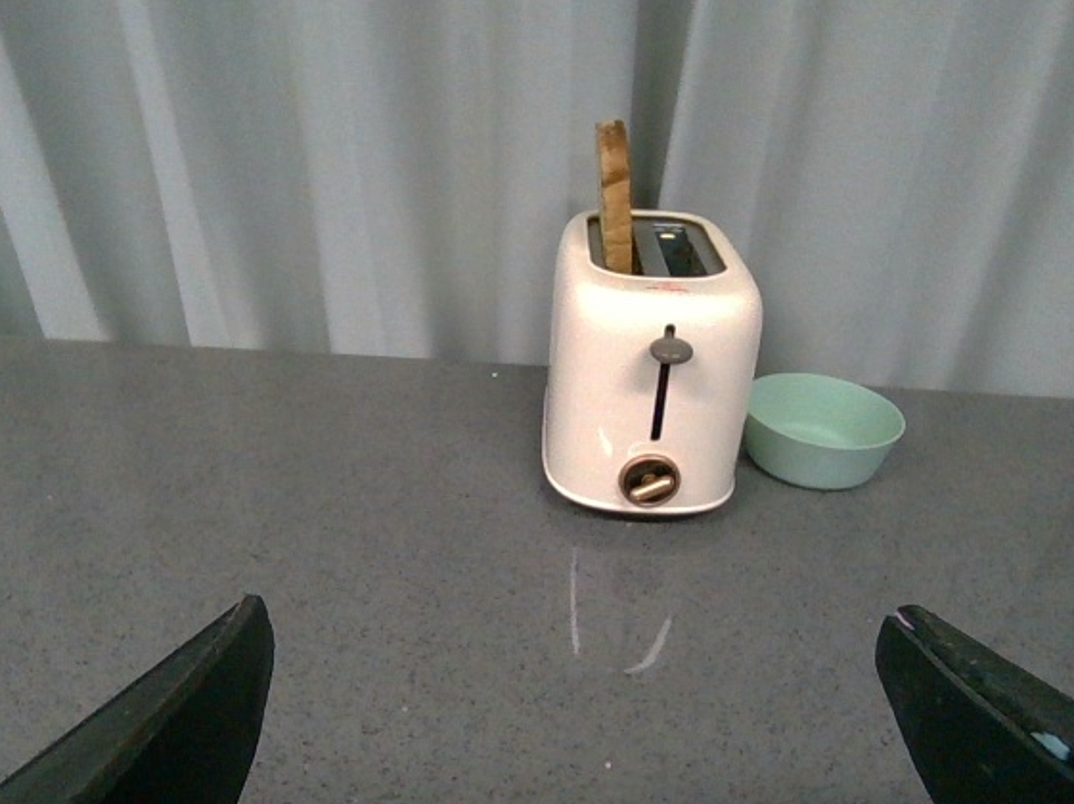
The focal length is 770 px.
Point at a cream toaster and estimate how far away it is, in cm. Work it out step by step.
Location: (651, 351)
Edge pixels: (550, 354), (752, 372)
Size in the image = √((752 − 550)² + (372 − 354)²) = 203 px
True size ≈ 12.7 cm
Depth = focal length × true size / size in the image = 770 × 12.7 / 203 = 48.2 cm
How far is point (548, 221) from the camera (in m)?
0.661
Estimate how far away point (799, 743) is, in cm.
37.7
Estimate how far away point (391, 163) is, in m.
0.651
